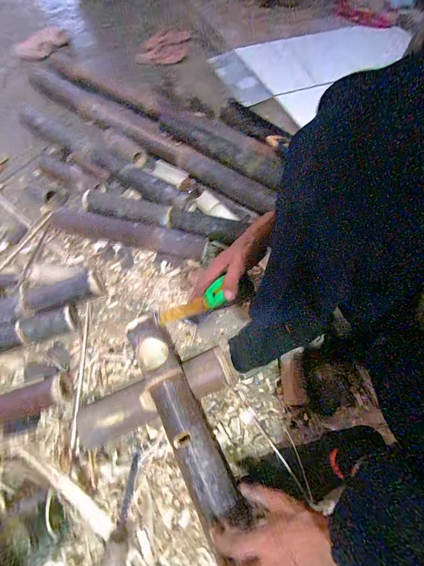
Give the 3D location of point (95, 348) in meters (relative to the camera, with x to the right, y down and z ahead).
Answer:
(-0.266, 0.149, 0.606)

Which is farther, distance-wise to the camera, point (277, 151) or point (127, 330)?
point (277, 151)

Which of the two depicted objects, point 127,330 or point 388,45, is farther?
point 388,45

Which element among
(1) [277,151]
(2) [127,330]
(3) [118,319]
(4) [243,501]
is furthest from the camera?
(1) [277,151]

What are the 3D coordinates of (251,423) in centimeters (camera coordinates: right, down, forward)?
(8.1, 28.8, 54.2)

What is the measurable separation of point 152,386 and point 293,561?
313mm

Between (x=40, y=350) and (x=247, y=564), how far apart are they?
542 mm

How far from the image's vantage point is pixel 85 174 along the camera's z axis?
0.80m

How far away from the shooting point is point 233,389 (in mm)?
574

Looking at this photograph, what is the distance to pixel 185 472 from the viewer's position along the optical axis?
1.591ft

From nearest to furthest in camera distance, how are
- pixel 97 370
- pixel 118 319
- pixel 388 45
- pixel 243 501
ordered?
pixel 243 501
pixel 97 370
pixel 118 319
pixel 388 45

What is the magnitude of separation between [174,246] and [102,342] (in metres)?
0.29

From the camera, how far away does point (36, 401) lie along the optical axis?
537 millimetres

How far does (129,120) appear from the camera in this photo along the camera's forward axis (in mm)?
868

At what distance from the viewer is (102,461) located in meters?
0.51

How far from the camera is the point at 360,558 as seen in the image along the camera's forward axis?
0.33 meters

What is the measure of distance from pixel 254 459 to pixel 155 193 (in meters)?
0.69

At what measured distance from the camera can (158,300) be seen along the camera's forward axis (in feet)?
2.19

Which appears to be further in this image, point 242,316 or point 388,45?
point 388,45

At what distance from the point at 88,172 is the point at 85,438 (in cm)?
70.3

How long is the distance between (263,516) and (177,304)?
428mm

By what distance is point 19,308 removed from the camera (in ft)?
1.91

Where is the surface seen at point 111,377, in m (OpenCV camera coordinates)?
(-0.217, 0.205, 0.574)
